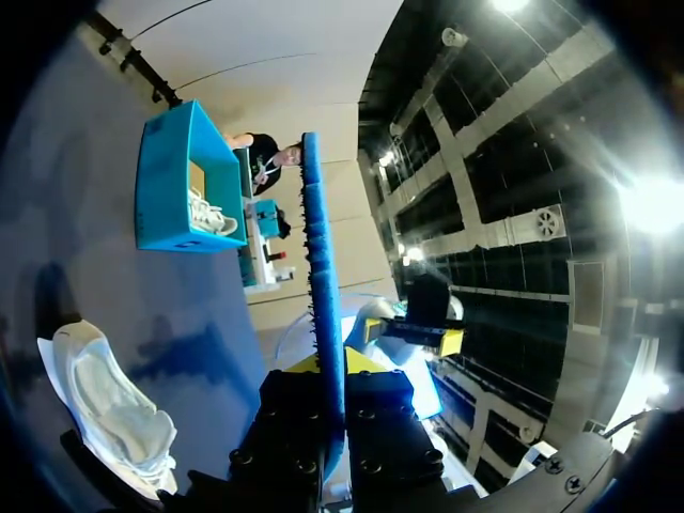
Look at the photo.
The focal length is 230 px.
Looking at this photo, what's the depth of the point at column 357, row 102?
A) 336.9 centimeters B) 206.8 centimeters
B
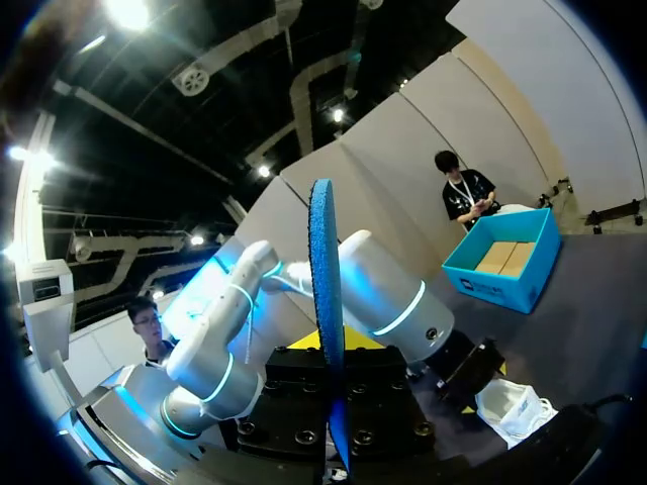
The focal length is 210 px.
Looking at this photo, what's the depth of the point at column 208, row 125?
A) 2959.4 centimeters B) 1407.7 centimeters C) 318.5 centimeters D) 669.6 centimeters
C
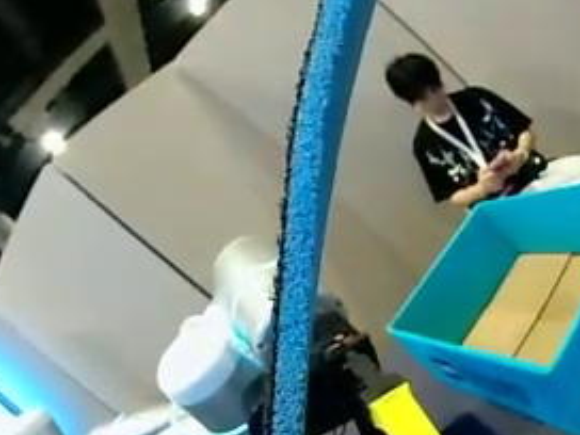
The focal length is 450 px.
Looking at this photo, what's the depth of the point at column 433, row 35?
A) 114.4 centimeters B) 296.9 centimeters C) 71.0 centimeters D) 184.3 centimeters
D
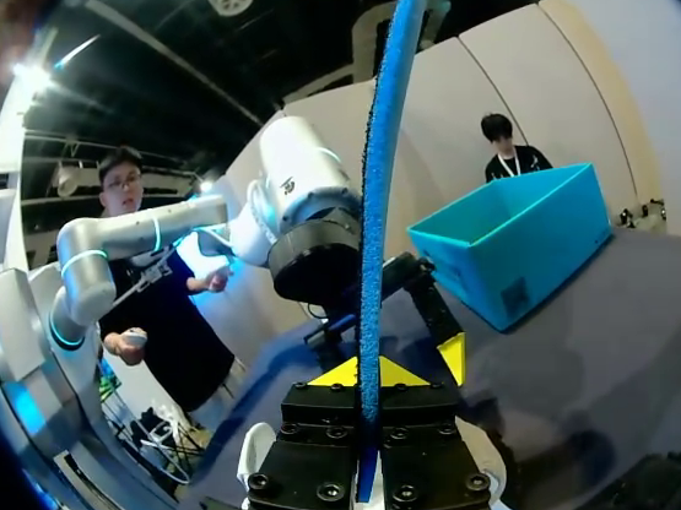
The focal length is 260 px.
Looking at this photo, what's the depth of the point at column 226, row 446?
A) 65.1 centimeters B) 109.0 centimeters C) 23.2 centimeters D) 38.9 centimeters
D
